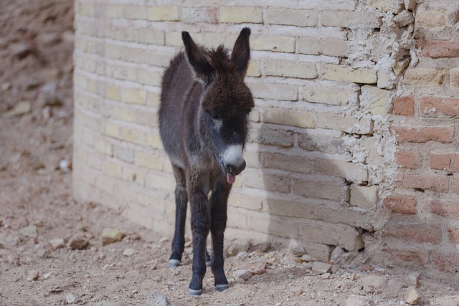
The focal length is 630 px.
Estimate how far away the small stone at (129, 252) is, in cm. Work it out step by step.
Edges: (122, 252), (136, 252)
True size ~ 11.3 cm
Size in pixels = 136 - 122 = 14 px
Distance = focal length * true size / size in pixels = 630 * 11.3 / 14 = 508.5 cm
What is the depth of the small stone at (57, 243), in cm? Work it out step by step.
Edges: (49, 243), (64, 243)
True size ~ 12.8 cm
Size in pixels = 64 - 49 = 15 px
Distance = focal length * true size / size in pixels = 630 * 12.8 / 15 = 537.6 cm
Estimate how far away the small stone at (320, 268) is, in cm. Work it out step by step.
Edges: (311, 266), (330, 269)
True size ~ 13.9 cm
Size in pixels = sqrt((330 - 311)**2 + (269 - 266)**2) = 19 px
Distance = focal length * true size / size in pixels = 630 * 13.9 / 19 = 460.9 cm
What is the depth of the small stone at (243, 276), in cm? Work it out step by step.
Edges: (232, 275), (252, 275)
True size ~ 14.2 cm
Size in pixels = 252 - 232 = 20 px
Distance = focal length * true size / size in pixels = 630 * 14.2 / 20 = 447.3 cm
